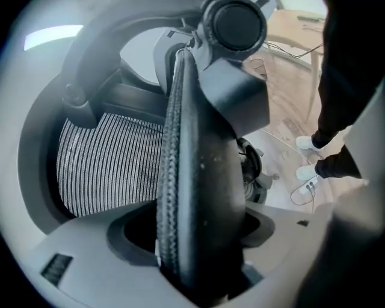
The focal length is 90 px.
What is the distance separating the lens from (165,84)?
139 millimetres

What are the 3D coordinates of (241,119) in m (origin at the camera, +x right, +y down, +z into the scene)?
(0.048, -0.034, 0.081)

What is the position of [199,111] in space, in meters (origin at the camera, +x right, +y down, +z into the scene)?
(0.005, -0.035, 0.070)

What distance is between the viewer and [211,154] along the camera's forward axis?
6.5 centimetres

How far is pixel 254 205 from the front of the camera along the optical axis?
0.245 ft

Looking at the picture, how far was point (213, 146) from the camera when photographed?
0.226 feet

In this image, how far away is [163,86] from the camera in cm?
14.4

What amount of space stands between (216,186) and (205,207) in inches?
0.64

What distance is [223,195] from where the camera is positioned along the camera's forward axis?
0.062m

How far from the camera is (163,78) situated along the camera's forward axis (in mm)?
127

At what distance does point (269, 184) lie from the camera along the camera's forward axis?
40.8 cm

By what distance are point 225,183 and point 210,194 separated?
18 millimetres

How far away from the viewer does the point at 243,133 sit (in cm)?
9.6

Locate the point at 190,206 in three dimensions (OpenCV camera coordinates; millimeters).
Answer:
(-2, 31, 49)
